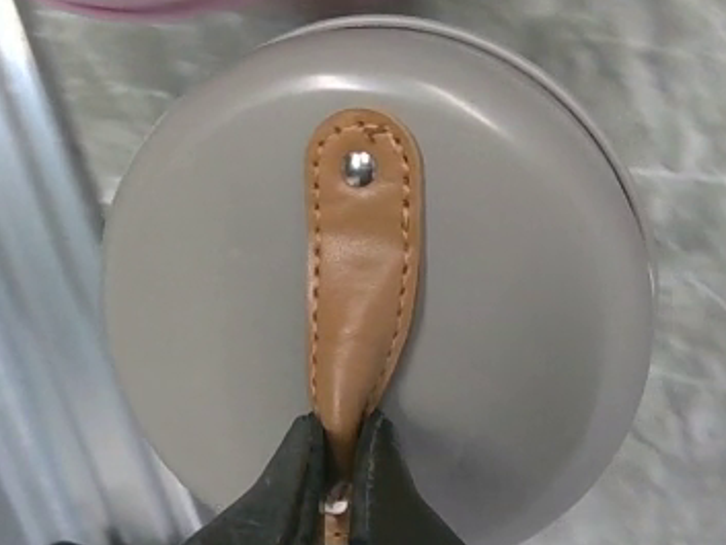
Question: Depth estimate for the spot at (457,342), please. (Unit: centimetres)
Answer: 14 cm

Question: Depth to the spot at (33,288), please. (Unit: centimetres)
Answer: 34 cm

Question: From the camera's point of view, is the spot at (50,346) more than 54 cm away?
Answer: no

Question: Is the spot at (328,99) nearer to the camera than the spot at (52,200), or the other way round?
Answer: the spot at (328,99)

